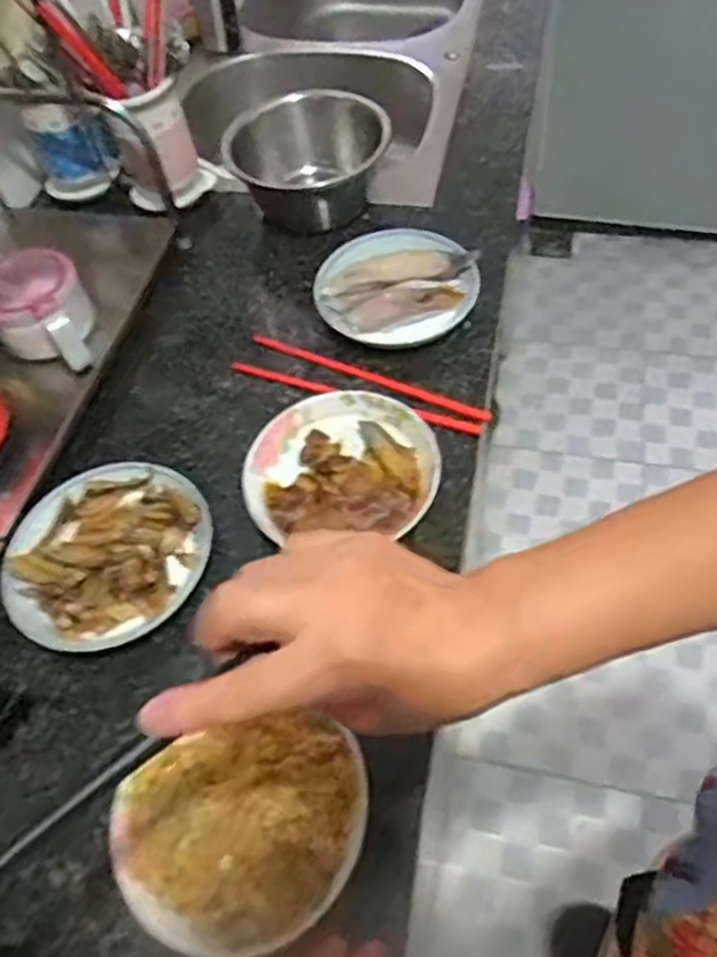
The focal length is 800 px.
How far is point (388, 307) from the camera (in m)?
0.77
